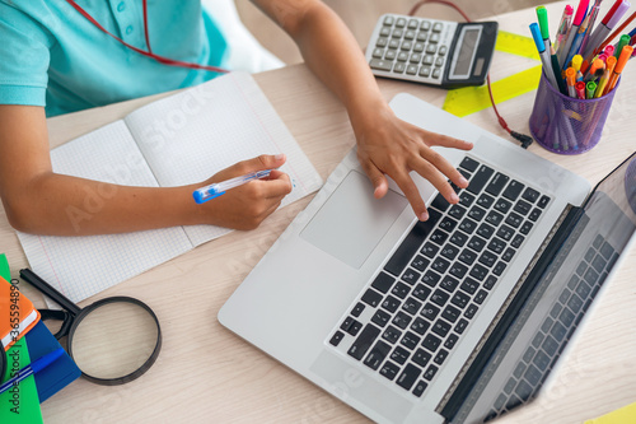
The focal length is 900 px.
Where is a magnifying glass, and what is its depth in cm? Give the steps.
Pixel: (104, 334)
Edge pixels: (20, 275), (153, 363)
Apparent size = √((153 - 20)² + (363 - 275)²) = 159 px
True size ≈ 15.8 cm
Distance from the camera = focal length · true size / apparent size = 900 · 15.8 / 159 = 89.4 cm
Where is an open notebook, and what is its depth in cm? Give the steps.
Pixel: (160, 162)
Edge pixels: (33, 269), (267, 101)
Apparent size = √((267 - 33)² + (269 - 101)²) = 288 px
True size ≈ 32.2 cm
Distance from the camera = focal length · true size / apparent size = 900 · 32.2 / 288 = 100.6 cm
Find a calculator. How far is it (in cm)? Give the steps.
Pixel: (431, 50)
Edge pixels: (368, 47), (492, 52)
Apparent size = √((492 - 368)² + (52 - 47)²) = 124 px
True size ≈ 14.4 cm
Distance from the camera = focal length · true size / apparent size = 900 · 14.4 / 124 = 104.5 cm
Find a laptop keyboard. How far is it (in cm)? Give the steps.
Pixel: (439, 279)
Edge pixels: (370, 368), (515, 180)
Apparent size = √((515 - 370)² + (368 - 180)²) = 237 px
True size ≈ 23.7 cm
Distance from the camera = focal length · true size / apparent size = 900 · 23.7 / 237 = 90.0 cm
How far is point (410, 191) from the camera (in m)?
0.943
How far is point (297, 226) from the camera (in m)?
0.948
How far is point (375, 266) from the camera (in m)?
0.915
